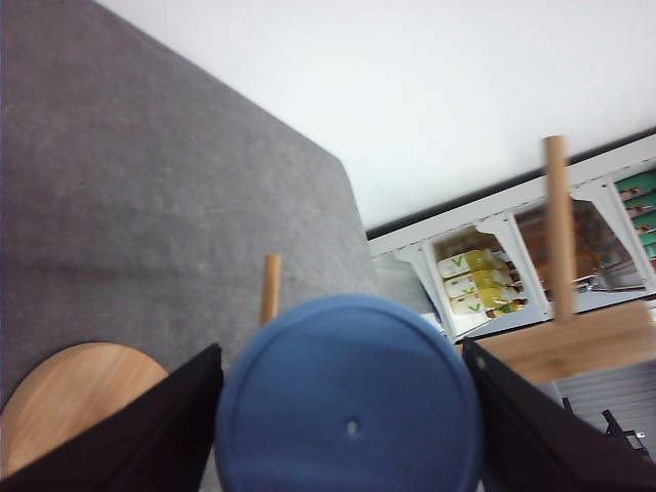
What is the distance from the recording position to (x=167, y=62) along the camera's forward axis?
0.556m

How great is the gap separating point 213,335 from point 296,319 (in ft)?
1.299

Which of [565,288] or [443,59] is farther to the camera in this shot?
[443,59]

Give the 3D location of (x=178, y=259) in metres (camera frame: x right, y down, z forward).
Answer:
(-0.161, 0.014, 0.463)

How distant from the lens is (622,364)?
0.661 ft

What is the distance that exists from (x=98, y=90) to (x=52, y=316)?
22.6 centimetres

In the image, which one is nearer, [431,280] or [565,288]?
[565,288]

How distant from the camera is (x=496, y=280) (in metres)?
1.812

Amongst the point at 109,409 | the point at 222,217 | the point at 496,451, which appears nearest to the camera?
the point at 496,451

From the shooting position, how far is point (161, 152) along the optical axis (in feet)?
1.615

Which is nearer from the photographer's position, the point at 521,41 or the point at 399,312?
the point at 399,312

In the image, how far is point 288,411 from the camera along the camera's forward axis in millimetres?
97

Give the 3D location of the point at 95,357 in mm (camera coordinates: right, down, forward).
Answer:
(-176, 80, 336)

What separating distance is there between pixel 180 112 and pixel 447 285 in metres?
1.418

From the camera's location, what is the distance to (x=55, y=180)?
36.7 centimetres

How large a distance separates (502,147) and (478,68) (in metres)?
0.430

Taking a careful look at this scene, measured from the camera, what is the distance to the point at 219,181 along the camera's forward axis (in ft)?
1.883

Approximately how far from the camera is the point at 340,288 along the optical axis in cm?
80.0

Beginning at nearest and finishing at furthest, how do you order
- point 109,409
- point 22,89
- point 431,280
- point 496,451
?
point 496,451, point 109,409, point 22,89, point 431,280

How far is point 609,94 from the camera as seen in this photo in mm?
1073

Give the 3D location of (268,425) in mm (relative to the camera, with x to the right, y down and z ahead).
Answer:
(-15, 37, 96)

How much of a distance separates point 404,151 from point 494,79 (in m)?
0.261

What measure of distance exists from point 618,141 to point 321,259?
1153 mm
